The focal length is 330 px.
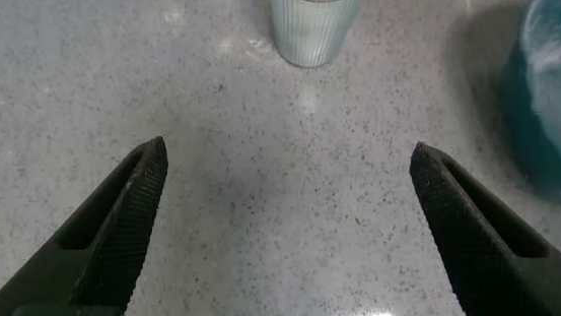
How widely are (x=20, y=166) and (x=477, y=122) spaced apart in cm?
46.1

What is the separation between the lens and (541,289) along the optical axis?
7.0cm

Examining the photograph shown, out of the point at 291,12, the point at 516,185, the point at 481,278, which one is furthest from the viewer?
the point at 516,185

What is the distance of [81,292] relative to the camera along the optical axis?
0.209 ft

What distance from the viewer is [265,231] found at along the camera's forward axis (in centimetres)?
30.3

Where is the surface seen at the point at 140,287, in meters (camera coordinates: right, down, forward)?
(-0.128, 0.118, 0.288)

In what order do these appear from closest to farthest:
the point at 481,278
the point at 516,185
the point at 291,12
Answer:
the point at 481,278
the point at 291,12
the point at 516,185

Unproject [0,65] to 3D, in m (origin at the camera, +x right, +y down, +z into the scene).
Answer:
(-0.314, -0.104, 0.346)

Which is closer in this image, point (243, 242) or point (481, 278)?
point (481, 278)

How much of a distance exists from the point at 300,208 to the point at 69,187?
0.753ft

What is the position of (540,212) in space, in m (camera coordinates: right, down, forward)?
(0.235, 0.050, 0.310)

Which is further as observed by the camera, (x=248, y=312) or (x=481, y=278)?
(x=248, y=312)

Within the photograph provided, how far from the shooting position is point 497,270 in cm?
7.9

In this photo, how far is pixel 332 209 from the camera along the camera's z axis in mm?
309

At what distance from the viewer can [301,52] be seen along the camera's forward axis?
0.314 m

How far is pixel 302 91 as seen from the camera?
340 mm

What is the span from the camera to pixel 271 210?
1.012 ft

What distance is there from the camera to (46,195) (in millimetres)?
309

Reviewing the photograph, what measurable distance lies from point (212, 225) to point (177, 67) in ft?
0.565

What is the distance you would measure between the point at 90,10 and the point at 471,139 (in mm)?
433

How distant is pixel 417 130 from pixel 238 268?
0.711ft

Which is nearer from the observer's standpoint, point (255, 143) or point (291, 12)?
point (291, 12)

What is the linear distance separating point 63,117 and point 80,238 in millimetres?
319
